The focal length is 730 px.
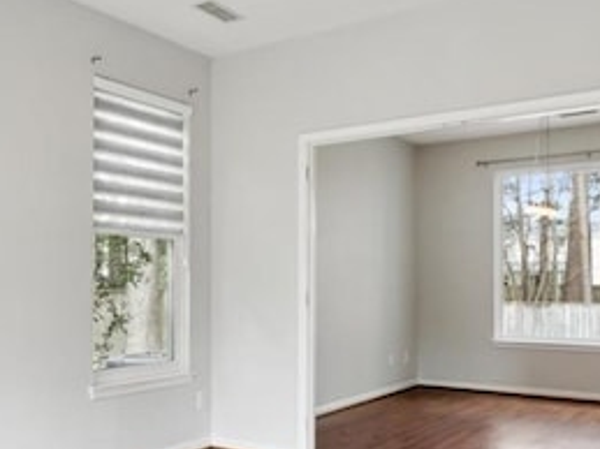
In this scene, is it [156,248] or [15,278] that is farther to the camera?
[156,248]

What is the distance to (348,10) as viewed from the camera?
4869 mm

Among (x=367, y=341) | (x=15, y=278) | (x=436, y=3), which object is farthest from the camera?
(x=367, y=341)

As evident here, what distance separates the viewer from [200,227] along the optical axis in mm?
5407

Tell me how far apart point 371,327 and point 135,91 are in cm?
418

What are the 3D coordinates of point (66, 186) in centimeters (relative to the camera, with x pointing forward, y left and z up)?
(428, 141, 23)

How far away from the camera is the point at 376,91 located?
4.99 m

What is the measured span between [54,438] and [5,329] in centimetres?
76

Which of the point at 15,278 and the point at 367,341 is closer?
the point at 15,278

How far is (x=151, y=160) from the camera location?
5.05 meters

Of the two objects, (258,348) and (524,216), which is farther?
(524,216)

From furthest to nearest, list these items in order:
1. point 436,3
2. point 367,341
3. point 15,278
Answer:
1. point 367,341
2. point 436,3
3. point 15,278

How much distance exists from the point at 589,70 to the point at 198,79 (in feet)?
8.62

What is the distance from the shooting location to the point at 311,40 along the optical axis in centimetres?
527

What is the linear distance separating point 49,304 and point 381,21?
2.79m

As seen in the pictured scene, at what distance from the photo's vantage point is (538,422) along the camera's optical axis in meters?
6.77

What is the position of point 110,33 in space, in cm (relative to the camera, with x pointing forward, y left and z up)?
(472, 124, 122)

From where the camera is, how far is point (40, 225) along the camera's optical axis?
4081 mm

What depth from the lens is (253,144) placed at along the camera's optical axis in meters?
5.45

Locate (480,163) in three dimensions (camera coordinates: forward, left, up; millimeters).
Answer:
(8898, -2029, 672)

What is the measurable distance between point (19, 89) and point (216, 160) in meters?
1.84

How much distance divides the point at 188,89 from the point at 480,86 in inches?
80.4

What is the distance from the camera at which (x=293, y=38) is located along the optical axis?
5.32 m
